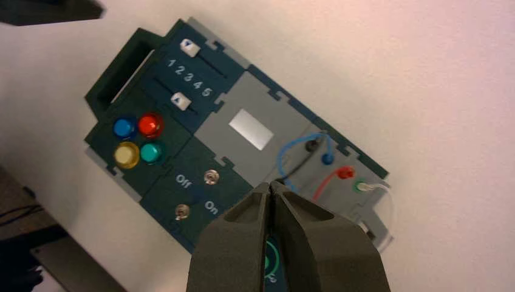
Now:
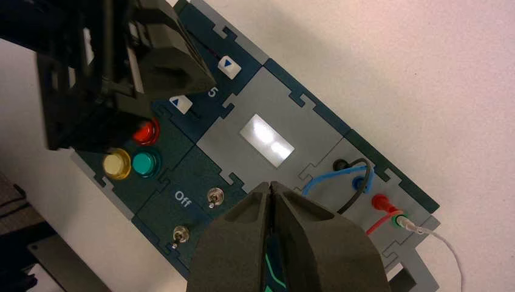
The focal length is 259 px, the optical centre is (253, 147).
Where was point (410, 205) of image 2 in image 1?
[366, 174]
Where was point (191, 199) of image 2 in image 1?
[191, 180]
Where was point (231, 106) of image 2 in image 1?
[221, 102]
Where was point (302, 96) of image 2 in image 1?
[279, 92]
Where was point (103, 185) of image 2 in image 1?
[114, 174]
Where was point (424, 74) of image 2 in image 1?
[378, 75]
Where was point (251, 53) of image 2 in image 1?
[236, 61]
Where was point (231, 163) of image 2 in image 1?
[223, 149]
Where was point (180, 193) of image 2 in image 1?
[181, 176]
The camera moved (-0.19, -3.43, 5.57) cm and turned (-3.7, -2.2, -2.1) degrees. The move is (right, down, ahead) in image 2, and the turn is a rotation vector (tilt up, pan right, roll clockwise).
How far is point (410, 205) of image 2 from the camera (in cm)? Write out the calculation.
Same point in image 1: (366, 174)
Lens distortion: small
Corrected for the turn = (366, 174) rotated by (3.7, 2.2, 2.1) degrees = (377, 162)
Shift in y = 162 − 205 = -43 px
Pixels from centre = 162 − 147 = 15 px
Depth = (focal length × move down − pixels from centre × move ahead) / shift = (259 × (-3.43) − 15 × 5.57) / (-43) = (-888.37 − 83.55) / (-43) = -971.92 / (-43) = 22.6 cm
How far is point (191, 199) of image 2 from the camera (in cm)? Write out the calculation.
Same point in image 1: (191, 180)
Lens distortion: small
Corrected for the turn = (191, 180) rotated by (3.7, 2.2, 2.1) degrees = (201, 161)
Shift in y = 161 − 199 = -38 px
Pixels from centre = 161 − 147 = 14 px
Depth = (focal length × move down − pixels from centre × move ahead) / shift = (259 × (-3.43) − 14 × 5.57) / (-38) = (-888.37 − 77.98) / (-38) = -966.35 / (-38) = 25.4 cm
